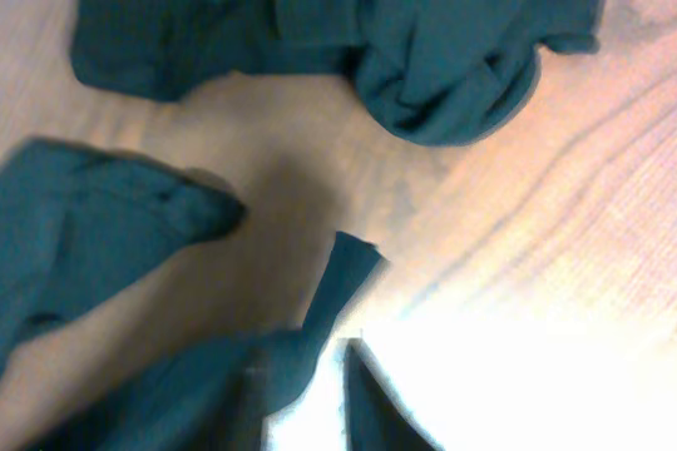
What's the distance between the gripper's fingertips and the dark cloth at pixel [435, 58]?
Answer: 198 millimeters
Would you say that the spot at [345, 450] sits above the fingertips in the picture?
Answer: no
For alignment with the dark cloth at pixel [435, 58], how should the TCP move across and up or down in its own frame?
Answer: right by 74 millimeters, up by 61 millimeters
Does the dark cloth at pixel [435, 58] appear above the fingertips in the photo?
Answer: yes
